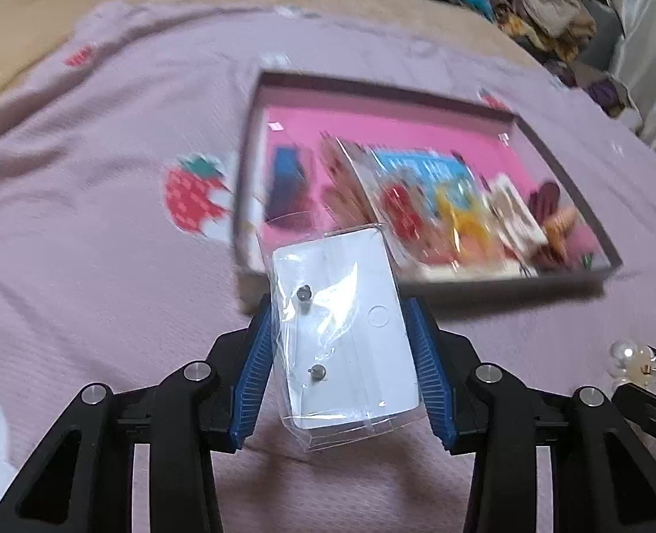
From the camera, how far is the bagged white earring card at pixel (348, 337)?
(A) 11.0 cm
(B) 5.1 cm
A
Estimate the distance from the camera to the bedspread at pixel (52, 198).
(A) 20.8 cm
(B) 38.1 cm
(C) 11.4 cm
A
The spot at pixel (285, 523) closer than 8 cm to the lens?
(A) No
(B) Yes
A
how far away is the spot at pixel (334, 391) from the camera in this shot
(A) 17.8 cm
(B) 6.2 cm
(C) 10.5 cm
C
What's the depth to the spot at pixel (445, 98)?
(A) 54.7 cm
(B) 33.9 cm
B
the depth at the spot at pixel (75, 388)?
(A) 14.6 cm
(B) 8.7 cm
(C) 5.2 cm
A
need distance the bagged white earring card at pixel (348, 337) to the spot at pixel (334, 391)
1.8 cm
